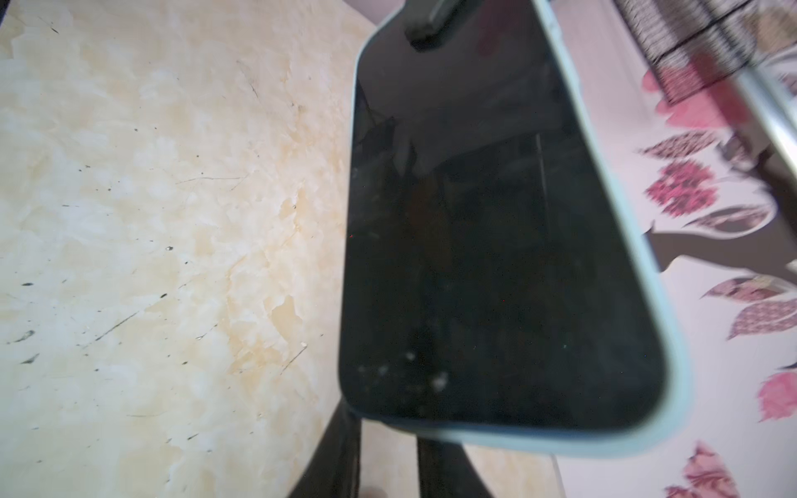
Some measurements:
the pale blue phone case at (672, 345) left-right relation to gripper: right
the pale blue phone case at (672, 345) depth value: 43 millimeters
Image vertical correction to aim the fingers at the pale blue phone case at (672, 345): up
